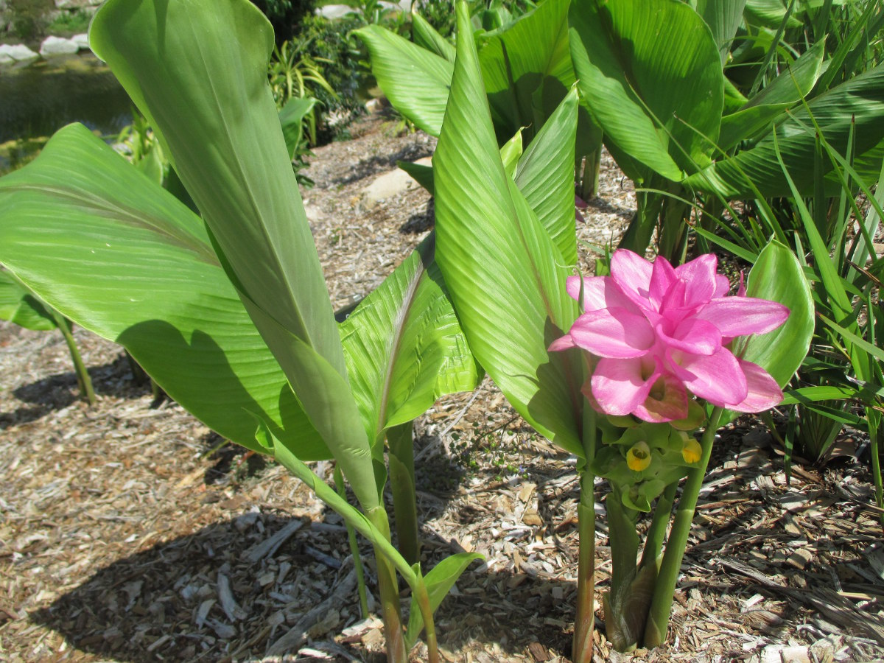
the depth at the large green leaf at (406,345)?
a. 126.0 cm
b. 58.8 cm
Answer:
b.
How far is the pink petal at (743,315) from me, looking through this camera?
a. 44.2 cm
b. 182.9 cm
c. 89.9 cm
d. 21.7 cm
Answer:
a.
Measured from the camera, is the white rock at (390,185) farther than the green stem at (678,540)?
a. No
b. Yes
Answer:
b.
